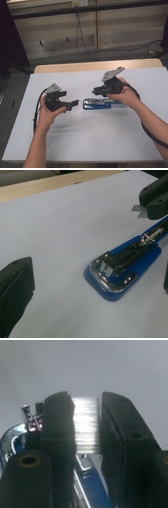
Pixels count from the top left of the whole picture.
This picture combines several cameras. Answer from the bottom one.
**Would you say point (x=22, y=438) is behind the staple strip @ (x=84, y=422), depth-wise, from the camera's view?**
Yep

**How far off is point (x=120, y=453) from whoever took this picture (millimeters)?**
About 77 mm

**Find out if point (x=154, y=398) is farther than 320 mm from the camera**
Nope

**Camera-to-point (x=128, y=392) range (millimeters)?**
About 235 mm

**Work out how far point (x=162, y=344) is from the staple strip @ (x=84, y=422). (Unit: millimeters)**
About 206 mm

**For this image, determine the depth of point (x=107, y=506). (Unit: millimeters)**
About 171 mm

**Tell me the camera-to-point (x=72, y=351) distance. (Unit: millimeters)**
About 258 mm

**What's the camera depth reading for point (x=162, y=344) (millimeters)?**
About 270 mm

